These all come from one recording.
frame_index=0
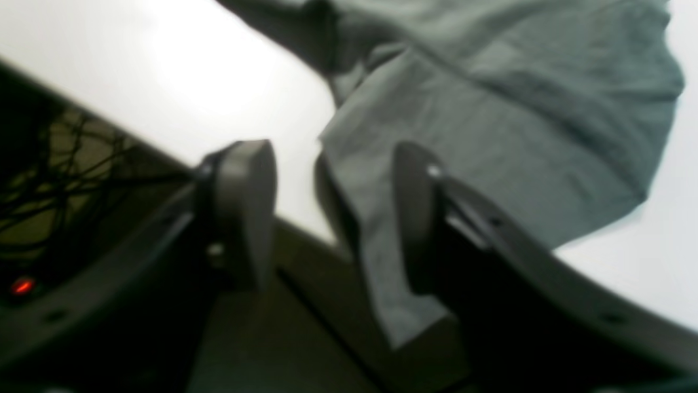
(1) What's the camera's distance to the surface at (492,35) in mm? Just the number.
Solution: 249
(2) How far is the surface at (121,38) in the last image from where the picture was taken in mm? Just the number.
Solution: 172
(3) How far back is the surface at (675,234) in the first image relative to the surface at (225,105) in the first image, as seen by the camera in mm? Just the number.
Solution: 67
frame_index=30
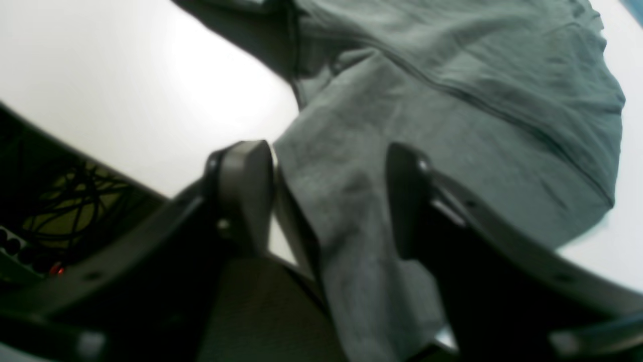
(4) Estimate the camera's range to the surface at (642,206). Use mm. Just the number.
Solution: 196
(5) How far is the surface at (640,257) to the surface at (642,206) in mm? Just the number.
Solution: 42
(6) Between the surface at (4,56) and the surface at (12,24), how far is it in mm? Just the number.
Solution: 18
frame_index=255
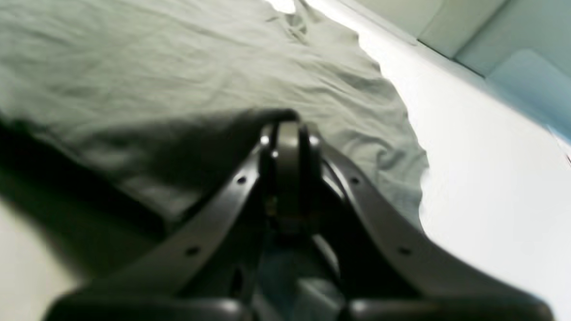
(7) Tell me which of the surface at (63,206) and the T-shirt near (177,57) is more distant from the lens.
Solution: T-shirt near (177,57)
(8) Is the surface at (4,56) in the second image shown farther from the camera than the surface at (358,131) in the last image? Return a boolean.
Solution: False
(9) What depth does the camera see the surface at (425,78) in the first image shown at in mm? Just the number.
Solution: 217
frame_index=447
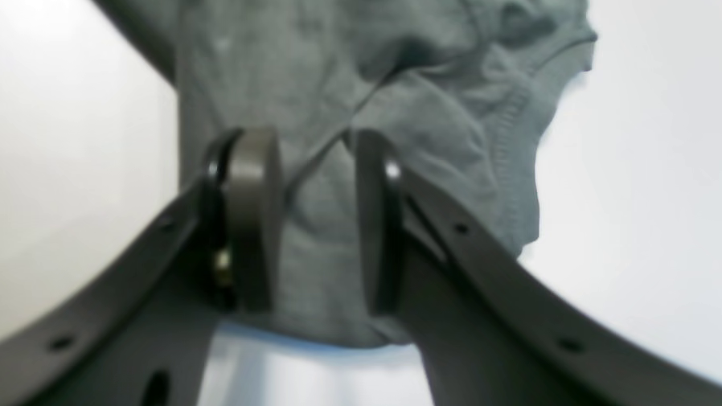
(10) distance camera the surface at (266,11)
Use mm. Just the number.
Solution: 143
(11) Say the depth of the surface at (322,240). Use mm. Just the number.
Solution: 148
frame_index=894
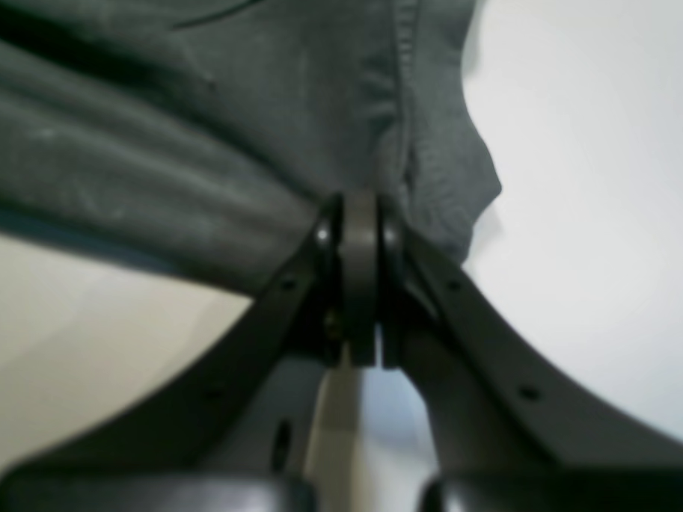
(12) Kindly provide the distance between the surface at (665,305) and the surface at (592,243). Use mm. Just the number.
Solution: 38
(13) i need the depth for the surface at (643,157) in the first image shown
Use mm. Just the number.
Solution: 247
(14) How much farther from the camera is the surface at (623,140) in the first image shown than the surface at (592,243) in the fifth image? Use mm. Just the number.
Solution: 99
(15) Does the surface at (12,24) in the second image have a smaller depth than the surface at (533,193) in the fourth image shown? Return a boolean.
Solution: True
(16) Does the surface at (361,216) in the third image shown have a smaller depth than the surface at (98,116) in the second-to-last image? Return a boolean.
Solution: True
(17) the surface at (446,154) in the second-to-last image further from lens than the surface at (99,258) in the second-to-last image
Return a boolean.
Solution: True
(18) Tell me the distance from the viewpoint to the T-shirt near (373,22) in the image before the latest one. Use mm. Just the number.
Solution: 171
